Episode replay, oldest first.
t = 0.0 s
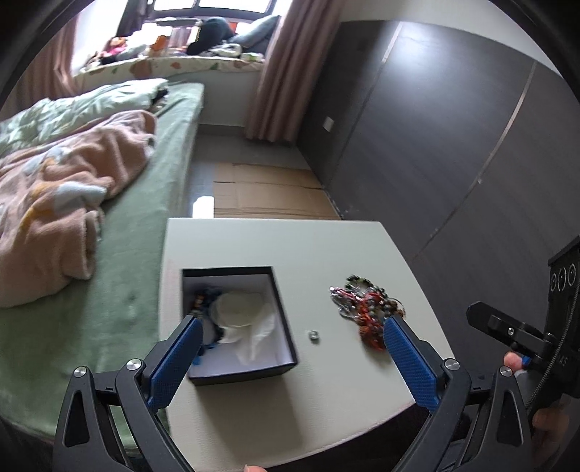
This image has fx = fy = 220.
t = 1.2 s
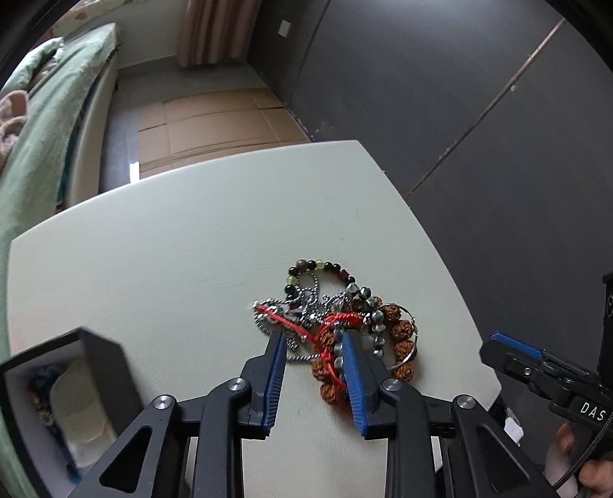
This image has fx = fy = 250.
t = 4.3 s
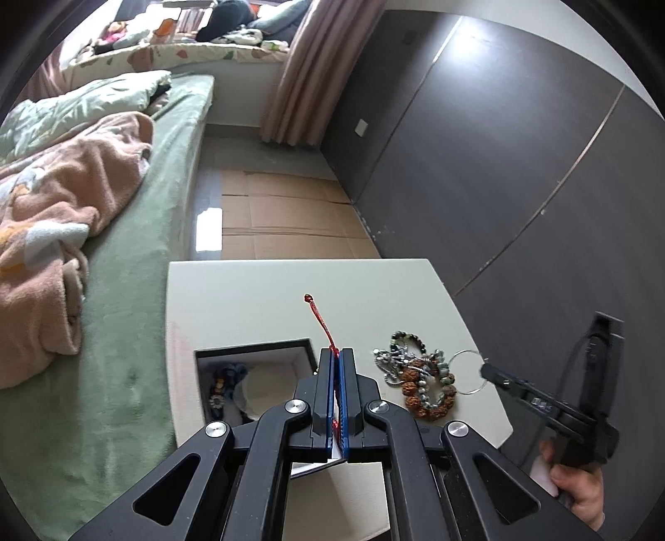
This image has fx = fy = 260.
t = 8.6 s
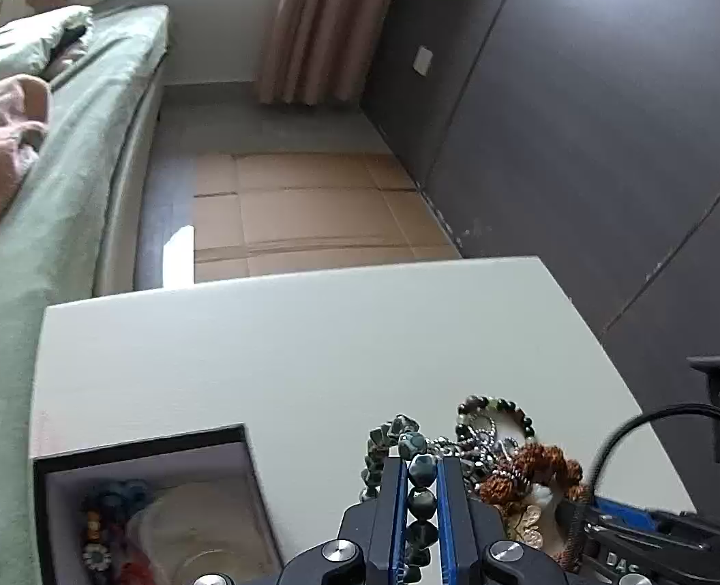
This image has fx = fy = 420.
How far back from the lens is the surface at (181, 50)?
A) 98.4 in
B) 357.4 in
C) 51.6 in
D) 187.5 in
C) 51.6 in
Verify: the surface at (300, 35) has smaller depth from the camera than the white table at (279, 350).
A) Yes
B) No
B) No
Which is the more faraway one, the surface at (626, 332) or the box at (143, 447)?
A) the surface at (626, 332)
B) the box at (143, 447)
A) the surface at (626, 332)
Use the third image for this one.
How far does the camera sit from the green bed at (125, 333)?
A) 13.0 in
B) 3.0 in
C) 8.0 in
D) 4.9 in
C) 8.0 in
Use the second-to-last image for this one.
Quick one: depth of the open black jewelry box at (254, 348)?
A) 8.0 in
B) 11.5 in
A) 8.0 in
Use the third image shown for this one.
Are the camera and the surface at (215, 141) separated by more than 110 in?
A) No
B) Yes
A) No
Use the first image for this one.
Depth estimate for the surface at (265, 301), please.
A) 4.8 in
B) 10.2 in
B) 10.2 in
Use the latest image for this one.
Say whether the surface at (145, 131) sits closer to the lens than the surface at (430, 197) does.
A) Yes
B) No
A) Yes
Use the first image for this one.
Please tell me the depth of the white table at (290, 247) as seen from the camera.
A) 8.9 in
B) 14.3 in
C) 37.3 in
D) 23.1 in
B) 14.3 in
